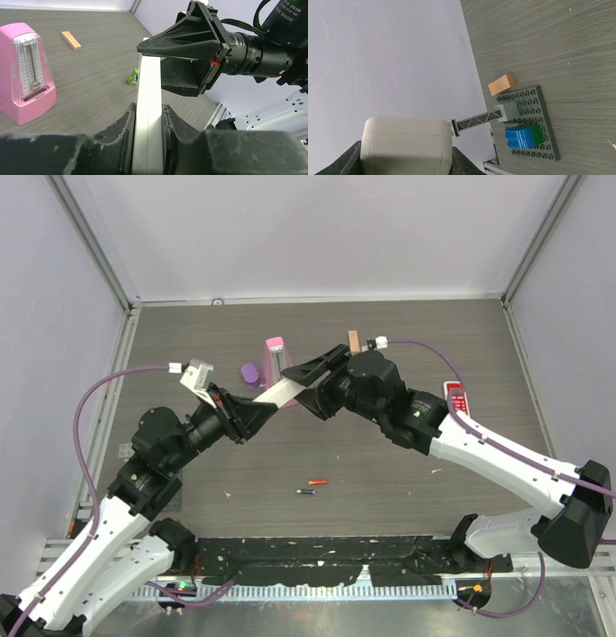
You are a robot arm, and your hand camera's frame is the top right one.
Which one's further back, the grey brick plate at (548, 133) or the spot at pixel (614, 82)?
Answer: The grey brick plate at (548, 133)
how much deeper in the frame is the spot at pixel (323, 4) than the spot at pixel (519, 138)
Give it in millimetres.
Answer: 107 mm
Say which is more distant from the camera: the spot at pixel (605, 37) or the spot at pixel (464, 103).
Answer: The spot at pixel (464, 103)
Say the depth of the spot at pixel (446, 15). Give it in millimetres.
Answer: 754 mm
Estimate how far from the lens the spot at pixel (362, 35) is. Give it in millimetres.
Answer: 668 mm
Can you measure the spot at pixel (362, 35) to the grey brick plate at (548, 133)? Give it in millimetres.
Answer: 443 mm
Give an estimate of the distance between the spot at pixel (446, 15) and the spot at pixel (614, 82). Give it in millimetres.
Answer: 454 mm
